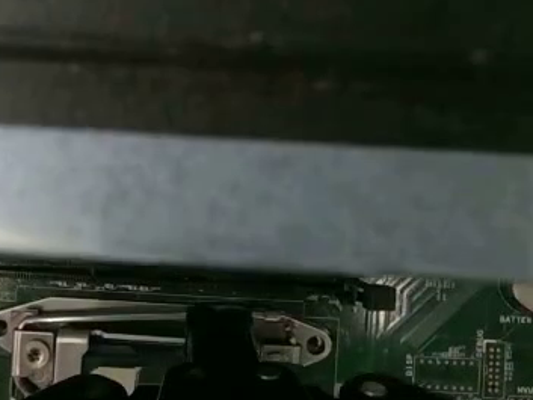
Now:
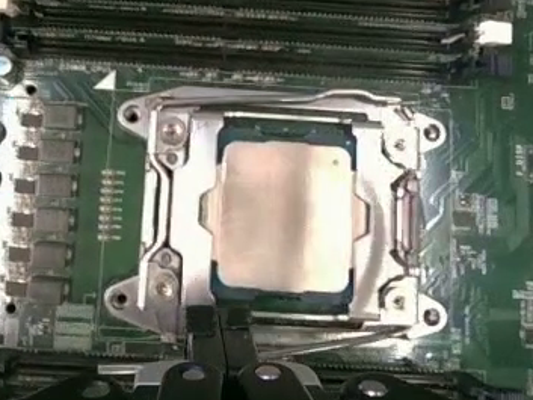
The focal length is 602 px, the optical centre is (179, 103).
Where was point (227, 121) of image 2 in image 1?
[94, 341]
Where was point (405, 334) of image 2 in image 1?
out of view
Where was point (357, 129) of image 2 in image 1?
hidden
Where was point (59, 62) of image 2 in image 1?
out of view
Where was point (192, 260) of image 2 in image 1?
out of view
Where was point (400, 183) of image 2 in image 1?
out of view
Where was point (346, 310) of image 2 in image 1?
out of view
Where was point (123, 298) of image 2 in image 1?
out of view
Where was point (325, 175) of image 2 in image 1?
out of view
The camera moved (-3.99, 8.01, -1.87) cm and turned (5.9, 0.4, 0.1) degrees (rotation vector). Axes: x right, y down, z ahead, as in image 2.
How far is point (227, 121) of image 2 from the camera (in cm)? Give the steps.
Match in image 1: (94, 341)
Lens distortion: small
Without the rotation = (94, 341) rotated by (-5.9, -0.4, -0.1) degrees = (86, 416)
Parallax in y = 416 - 121 = 295 px
Pixels from centre = 416 - 103 = 313 px
Depth = (focal length · move down - pixels from centre · move ahead) / parallax = (602 · 8.01 - 313 · (-1.87)) / 295 = (4822.02 - (-585.31)) / 295 = 5407.33 / 295 = 18.3 cm
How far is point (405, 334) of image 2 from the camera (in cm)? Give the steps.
Match in image 1: out of view, so can't triangulate
Depth ≈ 17.9 cm
